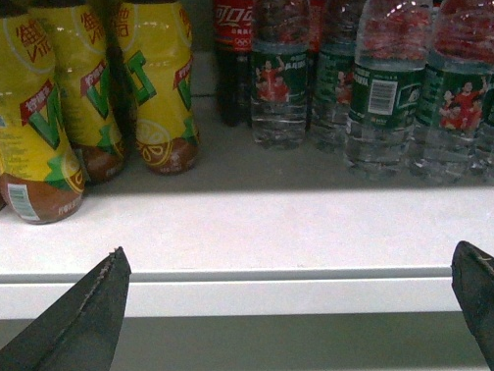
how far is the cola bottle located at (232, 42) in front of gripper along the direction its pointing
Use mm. 409
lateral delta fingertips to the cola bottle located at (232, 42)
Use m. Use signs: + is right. -0.031
